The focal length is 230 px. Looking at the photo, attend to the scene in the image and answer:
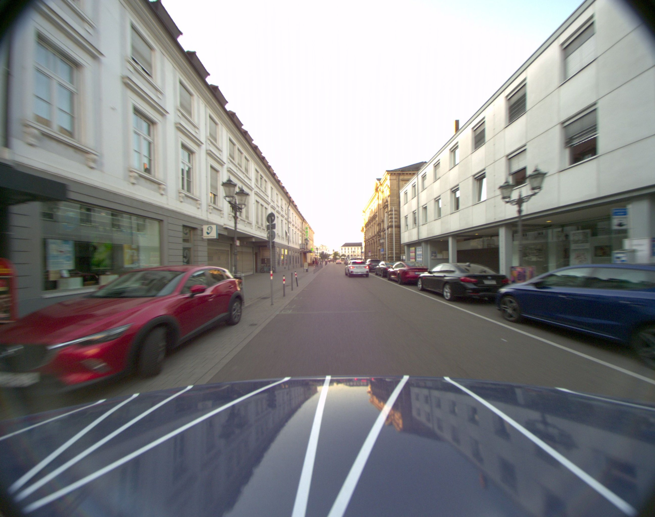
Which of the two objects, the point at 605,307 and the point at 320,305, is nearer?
the point at 605,307

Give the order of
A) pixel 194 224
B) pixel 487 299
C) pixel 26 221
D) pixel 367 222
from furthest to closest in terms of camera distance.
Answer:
1. pixel 367 222
2. pixel 194 224
3. pixel 487 299
4. pixel 26 221

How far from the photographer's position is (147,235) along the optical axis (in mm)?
9534

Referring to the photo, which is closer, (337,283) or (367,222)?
(337,283)

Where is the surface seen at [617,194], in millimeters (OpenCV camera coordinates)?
(10230, -2342, 8136)

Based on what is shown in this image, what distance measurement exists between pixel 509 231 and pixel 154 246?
18837 millimetres

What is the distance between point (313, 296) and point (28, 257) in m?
8.38

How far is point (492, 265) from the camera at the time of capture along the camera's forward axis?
753 inches

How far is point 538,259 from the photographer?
49.1 feet

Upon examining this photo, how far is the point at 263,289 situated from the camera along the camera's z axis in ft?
45.1

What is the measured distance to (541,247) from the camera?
48.3ft

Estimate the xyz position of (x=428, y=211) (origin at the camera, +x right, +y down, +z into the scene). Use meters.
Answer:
(10.57, -5.26, 24.39)

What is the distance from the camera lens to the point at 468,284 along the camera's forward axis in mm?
7517

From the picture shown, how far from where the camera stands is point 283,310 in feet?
25.7

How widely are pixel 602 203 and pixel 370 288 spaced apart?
32.2 ft

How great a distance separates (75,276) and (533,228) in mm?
25357

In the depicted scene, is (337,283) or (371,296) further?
(337,283)

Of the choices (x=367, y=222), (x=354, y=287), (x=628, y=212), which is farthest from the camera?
(x=367, y=222)

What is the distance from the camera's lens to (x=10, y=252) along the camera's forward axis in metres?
5.06

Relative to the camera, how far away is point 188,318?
155 inches

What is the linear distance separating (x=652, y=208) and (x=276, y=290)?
15.4m

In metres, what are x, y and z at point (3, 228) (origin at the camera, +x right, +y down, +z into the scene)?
(-6.86, -0.69, 4.85)

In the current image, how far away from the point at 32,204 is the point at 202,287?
10.8 ft
